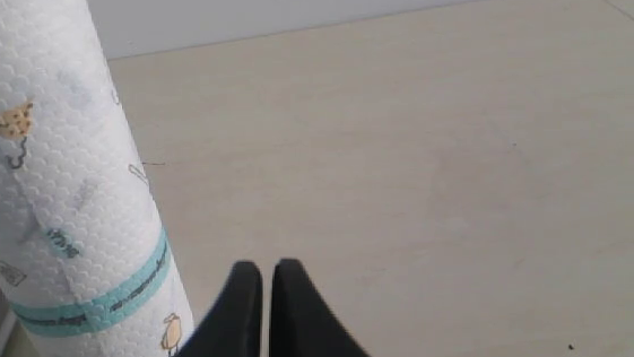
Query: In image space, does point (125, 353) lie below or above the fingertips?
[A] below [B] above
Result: [A] below
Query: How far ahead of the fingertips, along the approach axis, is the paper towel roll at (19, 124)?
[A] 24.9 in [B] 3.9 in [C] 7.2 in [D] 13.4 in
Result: [B] 3.9 in
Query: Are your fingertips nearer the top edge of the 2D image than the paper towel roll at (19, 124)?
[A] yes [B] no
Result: [B] no
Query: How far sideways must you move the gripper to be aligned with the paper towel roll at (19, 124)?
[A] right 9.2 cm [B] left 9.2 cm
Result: [B] left 9.2 cm
